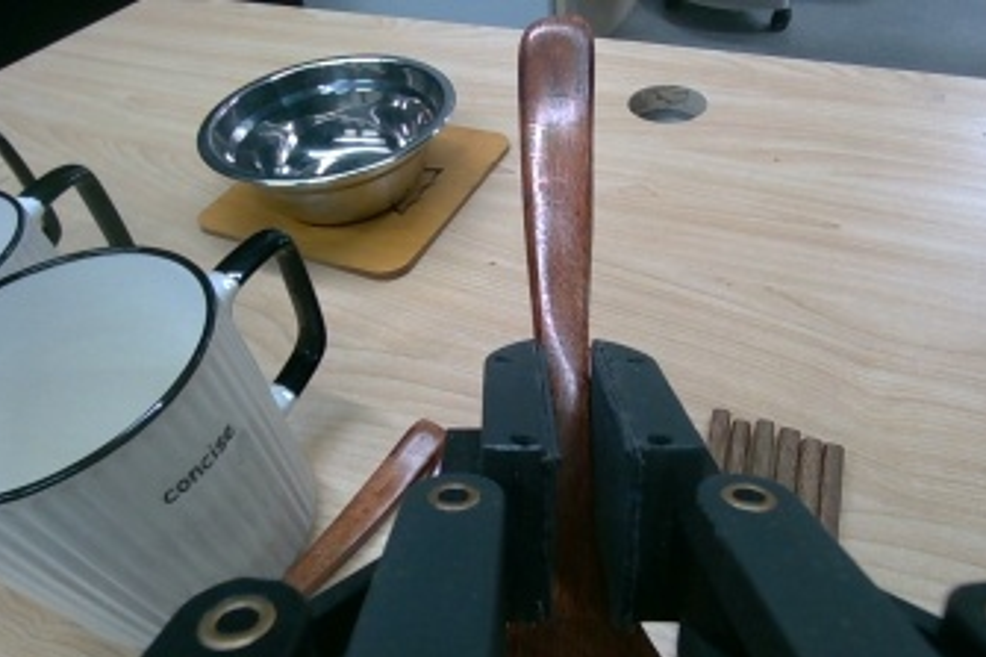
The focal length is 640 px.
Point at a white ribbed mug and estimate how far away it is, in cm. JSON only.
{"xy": [98, 469], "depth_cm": 13.8}
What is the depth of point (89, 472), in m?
0.137
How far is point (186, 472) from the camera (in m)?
0.157
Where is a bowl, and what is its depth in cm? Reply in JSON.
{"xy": [319, 134], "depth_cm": 37.3}
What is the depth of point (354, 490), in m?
0.239
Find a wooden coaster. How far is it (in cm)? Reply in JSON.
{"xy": [375, 246], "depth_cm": 32.9}
